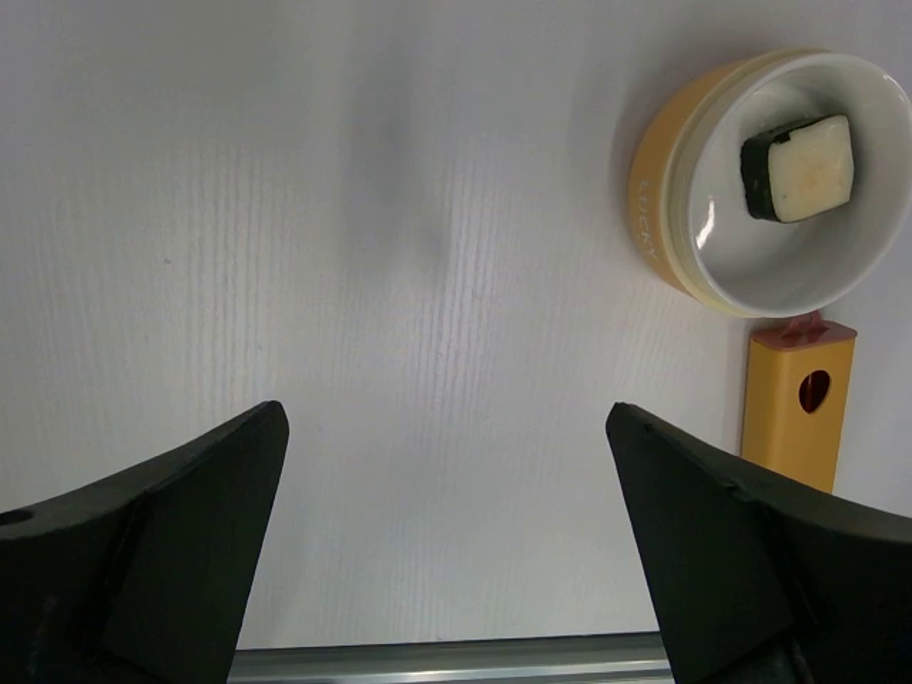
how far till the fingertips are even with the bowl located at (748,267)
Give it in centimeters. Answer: 14 centimeters
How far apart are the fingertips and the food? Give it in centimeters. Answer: 21 centimeters
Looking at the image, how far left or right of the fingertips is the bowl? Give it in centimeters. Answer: right 16 centimeters
